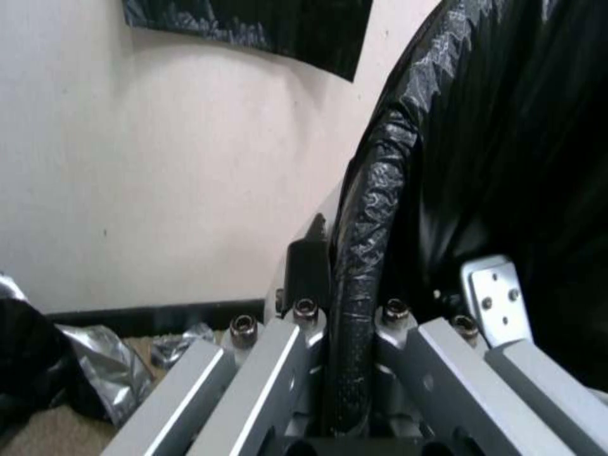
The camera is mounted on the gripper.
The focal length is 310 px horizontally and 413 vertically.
> What's the distance to pixel <360, 92> from the camera position? Give it in inches. Format: JSON
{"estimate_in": 19.3}
> Estimate depth: pixel <48, 126>. Give it in inches. Format: JSON
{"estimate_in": 15.3}
> Work out how far pixel <107, 282> is from the camera's viewpoint. Give it in inches. Format: JSON
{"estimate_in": 19.7}
> Could you estimate how far pixel <304, 137> is from the camera? Give it in inches. Format: JSON
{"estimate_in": 19.5}
> What distance is pixel <334, 151> from the camera at? Give it in inches. Format: JSON
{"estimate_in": 20.5}
> Please tell me the depth of pixel <130, 143> as seen from the camera. Give it in inches. Format: JSON
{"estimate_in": 16.7}
> how far away is pixel <227, 300> from the camera in this shot
Give it in inches. Format: JSON
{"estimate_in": 23.1}
